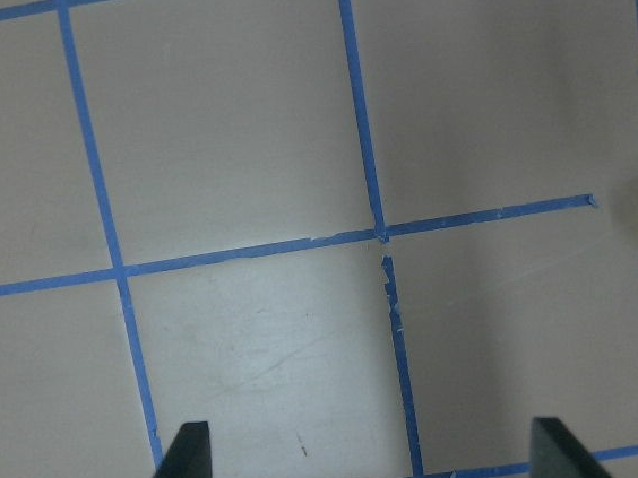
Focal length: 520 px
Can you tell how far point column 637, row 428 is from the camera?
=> 47.3 centimetres
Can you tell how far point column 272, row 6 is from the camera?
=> 44.4 centimetres
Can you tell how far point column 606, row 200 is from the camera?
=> 45.0 centimetres
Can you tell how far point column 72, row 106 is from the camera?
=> 46.0 centimetres
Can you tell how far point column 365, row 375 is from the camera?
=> 47.8 centimetres
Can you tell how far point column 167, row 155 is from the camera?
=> 46.2 centimetres
